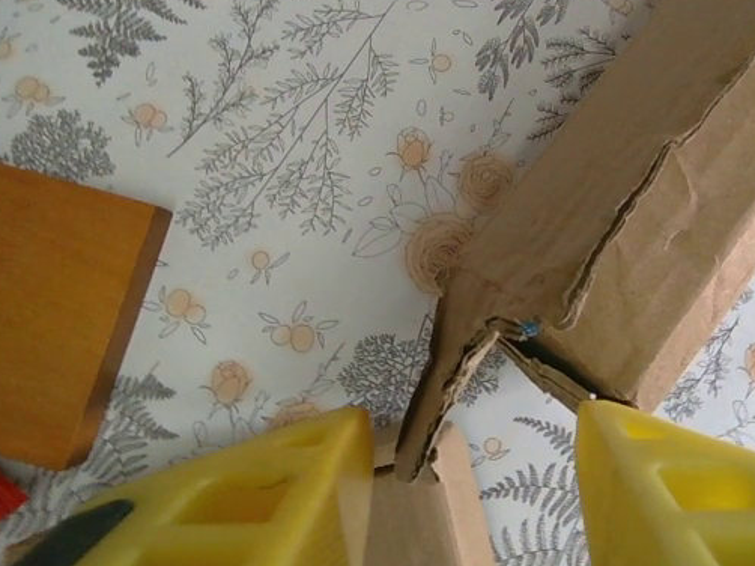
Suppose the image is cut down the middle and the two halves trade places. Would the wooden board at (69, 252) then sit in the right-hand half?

yes

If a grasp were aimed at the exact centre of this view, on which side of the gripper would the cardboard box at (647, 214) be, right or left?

right

